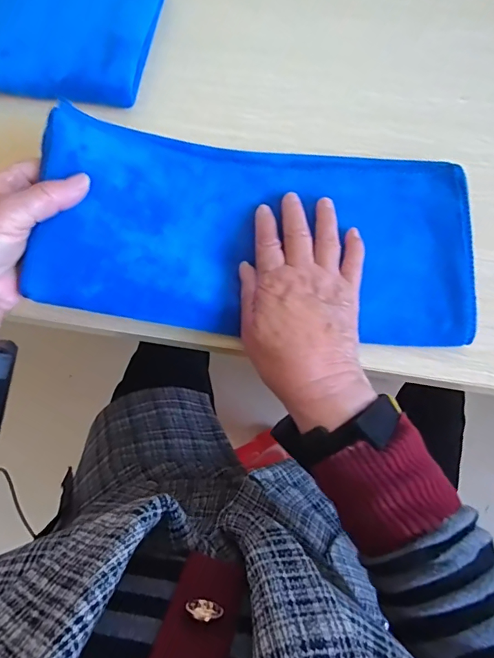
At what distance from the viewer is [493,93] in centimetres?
41.3

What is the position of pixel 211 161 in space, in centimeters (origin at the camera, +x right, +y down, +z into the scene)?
(-3.0, -14.1, 37.0)

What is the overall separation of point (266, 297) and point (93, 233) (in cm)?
12.6

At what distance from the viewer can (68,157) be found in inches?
11.99

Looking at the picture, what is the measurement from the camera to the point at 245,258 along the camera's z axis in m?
0.348

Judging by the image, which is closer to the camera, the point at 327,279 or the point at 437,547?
the point at 437,547

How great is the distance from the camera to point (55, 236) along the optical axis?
0.947ft

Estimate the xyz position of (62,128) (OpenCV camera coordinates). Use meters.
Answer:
(-0.130, -0.141, 0.309)

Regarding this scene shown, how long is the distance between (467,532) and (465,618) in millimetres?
41

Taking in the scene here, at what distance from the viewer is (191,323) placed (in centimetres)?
32.2

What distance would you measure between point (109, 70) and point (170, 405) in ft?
1.251

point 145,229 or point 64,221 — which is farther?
point 145,229

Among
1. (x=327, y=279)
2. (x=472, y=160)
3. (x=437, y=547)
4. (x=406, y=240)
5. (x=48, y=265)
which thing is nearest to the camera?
(x=437, y=547)

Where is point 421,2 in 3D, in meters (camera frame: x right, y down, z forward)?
(0.172, -0.322, 0.434)

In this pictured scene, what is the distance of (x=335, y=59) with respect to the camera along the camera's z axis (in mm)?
430

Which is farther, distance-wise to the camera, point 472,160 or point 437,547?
point 472,160

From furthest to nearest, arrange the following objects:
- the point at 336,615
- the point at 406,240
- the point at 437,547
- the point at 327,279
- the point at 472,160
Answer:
the point at 472,160
the point at 406,240
the point at 327,279
the point at 437,547
the point at 336,615

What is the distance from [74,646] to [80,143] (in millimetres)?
296

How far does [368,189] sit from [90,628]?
349mm

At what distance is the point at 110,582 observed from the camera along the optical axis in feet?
0.561

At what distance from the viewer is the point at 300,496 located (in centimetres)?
43.6

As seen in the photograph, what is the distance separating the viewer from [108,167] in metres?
0.322
